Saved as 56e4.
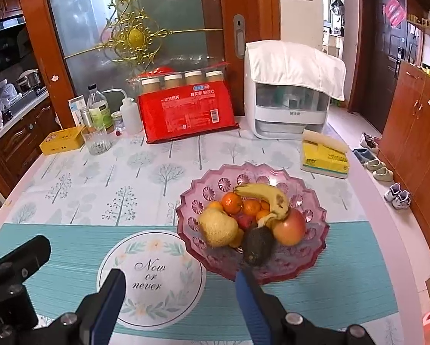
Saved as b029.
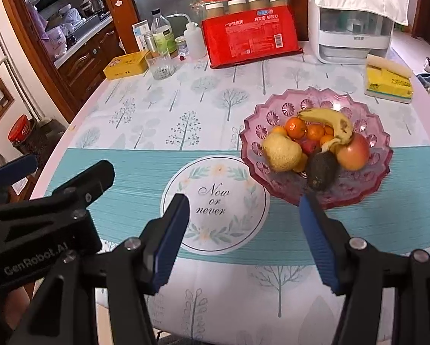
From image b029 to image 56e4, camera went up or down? Up
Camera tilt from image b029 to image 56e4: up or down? Up
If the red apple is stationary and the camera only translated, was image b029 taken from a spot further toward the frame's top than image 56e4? No
